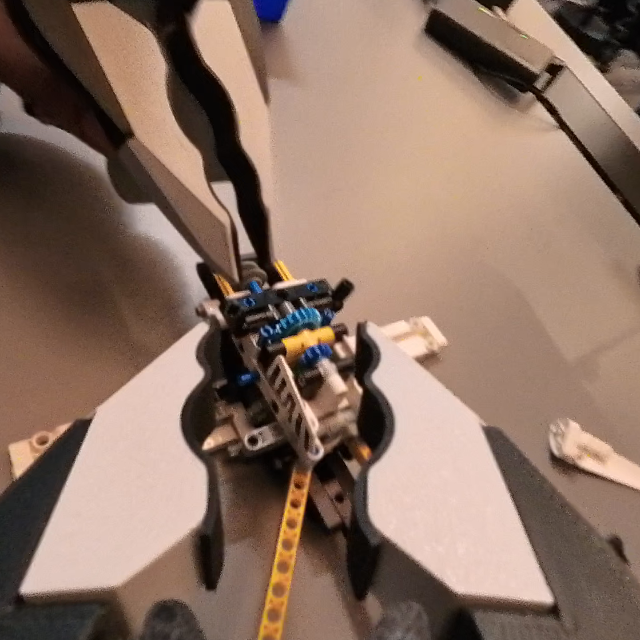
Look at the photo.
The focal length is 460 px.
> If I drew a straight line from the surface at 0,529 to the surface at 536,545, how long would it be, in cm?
About 8.1 centimetres.
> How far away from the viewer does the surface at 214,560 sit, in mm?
About 71 millimetres.
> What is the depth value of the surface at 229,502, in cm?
About 19.8 centimetres.
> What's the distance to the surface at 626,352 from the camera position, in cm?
About 36.7 centimetres.
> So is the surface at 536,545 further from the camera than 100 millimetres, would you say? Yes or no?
No.
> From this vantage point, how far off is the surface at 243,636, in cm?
About 17.2 centimetres.
